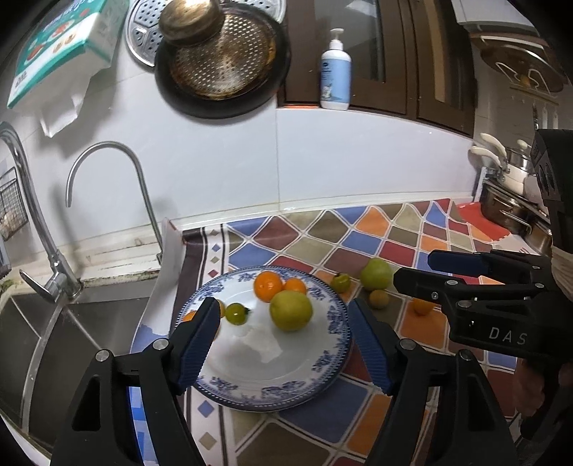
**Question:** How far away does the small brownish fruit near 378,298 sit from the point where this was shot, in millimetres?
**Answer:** about 272 mm

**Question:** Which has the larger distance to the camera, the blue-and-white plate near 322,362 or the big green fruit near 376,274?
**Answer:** the big green fruit

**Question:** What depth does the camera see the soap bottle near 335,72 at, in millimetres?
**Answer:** about 324 mm

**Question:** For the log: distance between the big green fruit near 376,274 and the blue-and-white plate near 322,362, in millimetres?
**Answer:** about 142 mm

